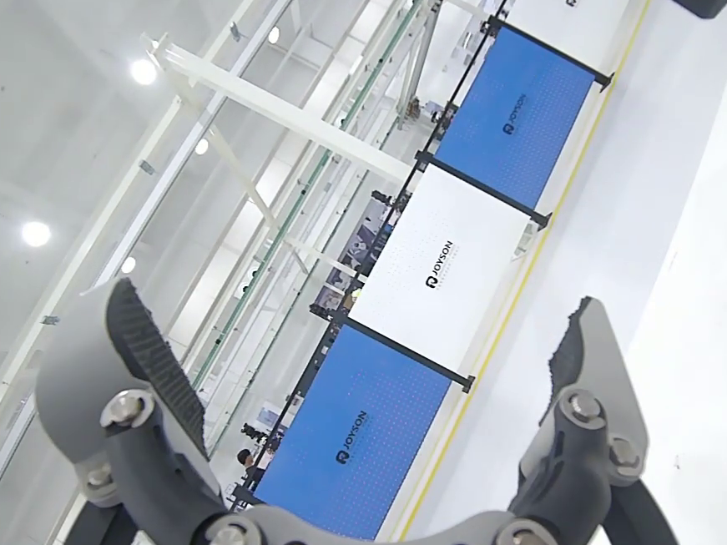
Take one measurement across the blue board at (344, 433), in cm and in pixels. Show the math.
Actual size ≈ 86.3 cm
Endpoints: (299, 410), (409, 467)
Apparent size = √((409 − 299)² + (467 − 410)²) = 124 px
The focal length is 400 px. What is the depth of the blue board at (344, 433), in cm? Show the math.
Distance from the camera = focal length × actual size ÷ apparent size = 400 × 86.3 ÷ 124 = 278.4 cm
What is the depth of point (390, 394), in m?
2.833
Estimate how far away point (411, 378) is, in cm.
285.7
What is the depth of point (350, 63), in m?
5.652
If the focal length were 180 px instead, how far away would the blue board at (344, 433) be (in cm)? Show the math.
Distance from the camera = focal length × actual size ÷ apparent size = 180 × 86.3 ÷ 124 = 125.3 cm
